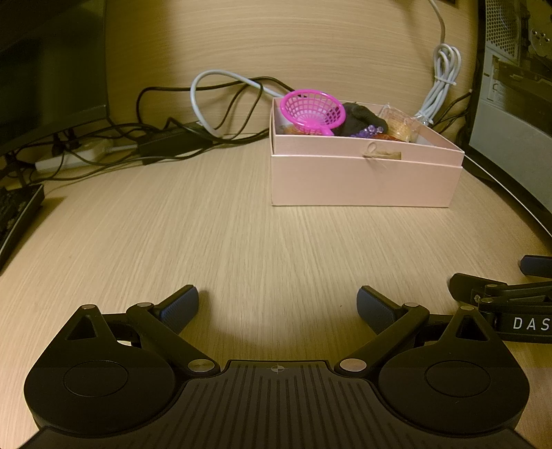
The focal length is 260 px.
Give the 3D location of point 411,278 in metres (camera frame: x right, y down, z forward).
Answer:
(0.097, 0.037, 0.168)

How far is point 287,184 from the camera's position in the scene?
22.4cm

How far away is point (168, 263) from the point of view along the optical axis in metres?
0.181

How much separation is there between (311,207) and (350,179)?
4.4 centimetres

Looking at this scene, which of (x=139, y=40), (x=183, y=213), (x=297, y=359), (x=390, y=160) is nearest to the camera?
(x=297, y=359)

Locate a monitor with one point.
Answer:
[52, 69]

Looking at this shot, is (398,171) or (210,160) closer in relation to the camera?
(398,171)

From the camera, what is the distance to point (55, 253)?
0.182 meters

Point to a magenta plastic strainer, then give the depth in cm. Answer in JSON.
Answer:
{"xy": [312, 111], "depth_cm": 30.1}

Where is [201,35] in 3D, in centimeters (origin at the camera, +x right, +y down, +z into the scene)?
(-11.5, -29.2, 30.2)

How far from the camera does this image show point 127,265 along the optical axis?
0.584 ft

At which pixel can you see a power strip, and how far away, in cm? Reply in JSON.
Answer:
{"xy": [69, 157], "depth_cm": 33.1}

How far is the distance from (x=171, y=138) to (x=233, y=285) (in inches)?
10.06

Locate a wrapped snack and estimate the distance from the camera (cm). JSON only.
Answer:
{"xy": [400, 126], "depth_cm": 28.5}

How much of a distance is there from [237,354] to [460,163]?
0.835 feet

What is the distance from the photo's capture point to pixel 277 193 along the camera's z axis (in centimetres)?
23.0

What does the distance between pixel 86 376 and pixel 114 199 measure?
264 mm

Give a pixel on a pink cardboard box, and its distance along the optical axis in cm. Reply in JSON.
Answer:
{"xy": [362, 180], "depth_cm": 22.0}

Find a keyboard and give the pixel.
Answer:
(17, 214)

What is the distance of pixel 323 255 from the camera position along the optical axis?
7.42 inches

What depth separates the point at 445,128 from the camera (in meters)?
0.372

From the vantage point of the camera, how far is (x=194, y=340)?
0.134 m

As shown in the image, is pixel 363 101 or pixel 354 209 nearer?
pixel 354 209
